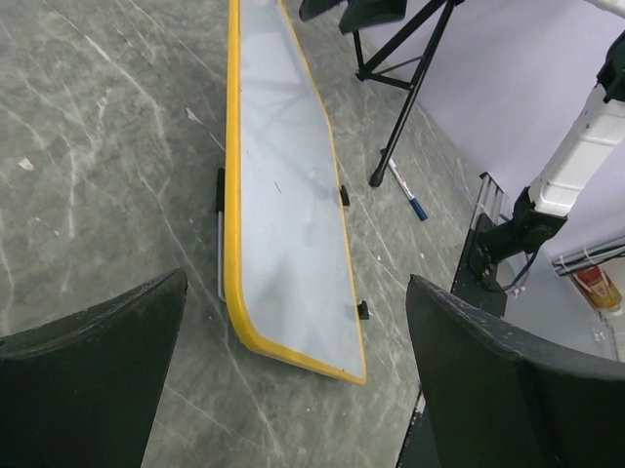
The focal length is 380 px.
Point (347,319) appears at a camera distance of 36 cm.
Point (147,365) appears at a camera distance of 11 cm.
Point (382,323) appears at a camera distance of 47 cm.
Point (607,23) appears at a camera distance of 70 cm.
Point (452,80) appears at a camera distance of 87 cm.
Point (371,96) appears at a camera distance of 74 cm.
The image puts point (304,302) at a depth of 25 cm.
